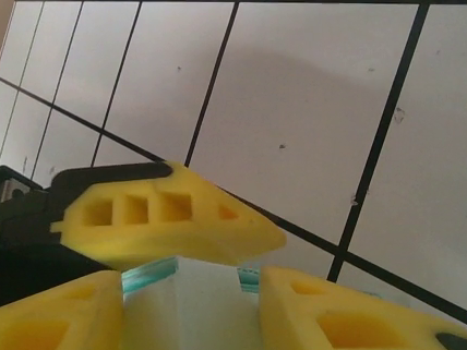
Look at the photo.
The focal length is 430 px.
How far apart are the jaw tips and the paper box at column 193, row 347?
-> 0.016 m
